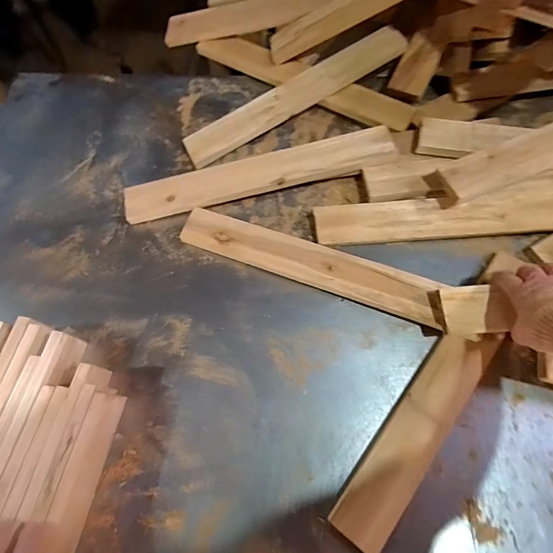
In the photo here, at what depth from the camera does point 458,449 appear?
0.506 m

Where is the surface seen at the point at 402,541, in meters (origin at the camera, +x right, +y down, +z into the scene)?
(0.164, 0.343, 0.470)

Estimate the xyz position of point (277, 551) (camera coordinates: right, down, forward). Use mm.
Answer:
(2, 357, 471)

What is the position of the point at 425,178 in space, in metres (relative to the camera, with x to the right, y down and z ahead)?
(0.263, -0.172, 0.641)

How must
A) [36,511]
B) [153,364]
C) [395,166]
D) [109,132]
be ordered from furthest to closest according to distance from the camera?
[109,132], [395,166], [153,364], [36,511]

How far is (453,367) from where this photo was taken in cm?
54.0

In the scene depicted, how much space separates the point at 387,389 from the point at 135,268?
465mm

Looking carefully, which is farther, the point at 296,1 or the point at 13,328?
the point at 296,1

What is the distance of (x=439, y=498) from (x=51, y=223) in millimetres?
787

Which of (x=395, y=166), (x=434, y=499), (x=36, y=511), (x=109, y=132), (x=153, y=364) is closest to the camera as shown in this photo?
(x=36, y=511)

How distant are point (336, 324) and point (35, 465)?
1.482ft

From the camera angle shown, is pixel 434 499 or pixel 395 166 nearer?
pixel 434 499

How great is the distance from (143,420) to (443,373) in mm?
453

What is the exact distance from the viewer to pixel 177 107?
788 mm

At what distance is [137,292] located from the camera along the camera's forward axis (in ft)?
2.052

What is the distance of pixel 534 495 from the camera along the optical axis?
0.494 meters

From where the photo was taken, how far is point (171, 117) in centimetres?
78.1

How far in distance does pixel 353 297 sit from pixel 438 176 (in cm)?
25.2

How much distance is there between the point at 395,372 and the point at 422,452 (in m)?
0.113

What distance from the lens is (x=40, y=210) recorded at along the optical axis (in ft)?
2.302

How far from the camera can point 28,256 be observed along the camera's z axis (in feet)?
2.170

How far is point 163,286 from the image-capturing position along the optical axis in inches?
24.56
